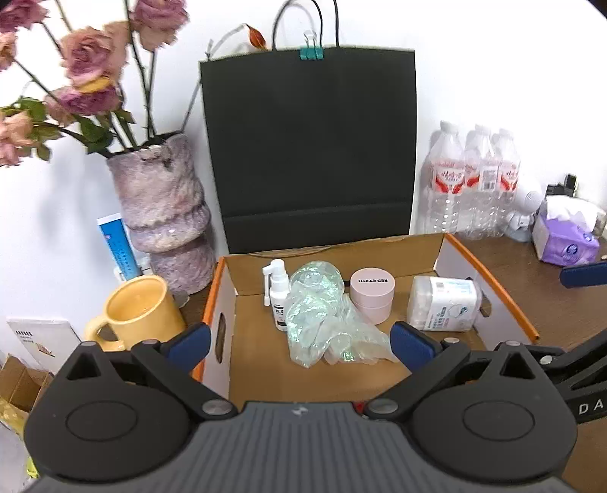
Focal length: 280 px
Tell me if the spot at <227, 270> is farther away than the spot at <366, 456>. Yes.
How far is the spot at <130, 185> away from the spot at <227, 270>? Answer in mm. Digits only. 174
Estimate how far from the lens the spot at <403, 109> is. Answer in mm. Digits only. 288
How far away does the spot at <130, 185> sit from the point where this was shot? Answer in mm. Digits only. 306
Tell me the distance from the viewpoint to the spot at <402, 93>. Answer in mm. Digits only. 278
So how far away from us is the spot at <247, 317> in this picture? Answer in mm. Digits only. 370
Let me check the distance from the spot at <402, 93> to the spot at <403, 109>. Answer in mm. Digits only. 19
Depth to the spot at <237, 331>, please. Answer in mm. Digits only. 350
